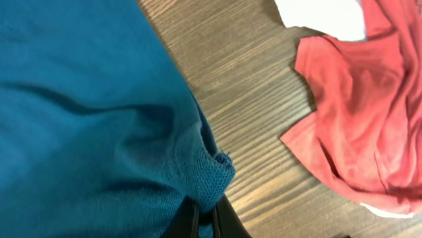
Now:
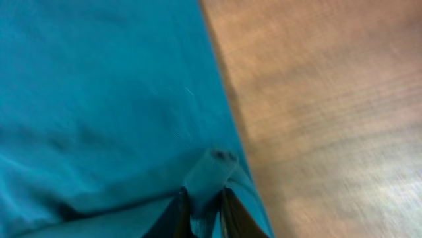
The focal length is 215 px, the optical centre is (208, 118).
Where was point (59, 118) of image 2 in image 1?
[10, 26]
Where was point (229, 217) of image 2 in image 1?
on the gripper
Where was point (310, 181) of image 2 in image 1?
[182, 23]
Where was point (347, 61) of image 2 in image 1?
out of view
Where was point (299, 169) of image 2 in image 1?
[174, 18]
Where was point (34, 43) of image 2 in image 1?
out of view
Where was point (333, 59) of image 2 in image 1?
out of view
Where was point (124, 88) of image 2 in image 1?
out of view
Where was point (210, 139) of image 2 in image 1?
[119, 12]
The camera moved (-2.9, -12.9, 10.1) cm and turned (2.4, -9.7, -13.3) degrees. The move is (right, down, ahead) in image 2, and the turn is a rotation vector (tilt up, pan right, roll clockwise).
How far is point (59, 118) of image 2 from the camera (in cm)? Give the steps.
In image 1: (10, 26)
Lens distortion: small
Corrected for the turn = (10, 26) rotated by (-2.4, 9.7, 13.3) degrees = (92, 13)
Disparity in y = 13 - 118 = -105 px
Pixels from centre = 13 - 118 = -105 px
Depth = (focal length · move down - pixels from centre · move ahead) / disparity = (215 · (-12.9) - (-105) · 10.1) / (-105) = (-2773.5 - (-1060.5)) / (-105) = -1713 / (-105) = 16.3 cm
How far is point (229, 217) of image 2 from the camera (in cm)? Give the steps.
In image 1: it moves with the camera, so can't triangulate
Depth by eye ≈ 6.7 cm
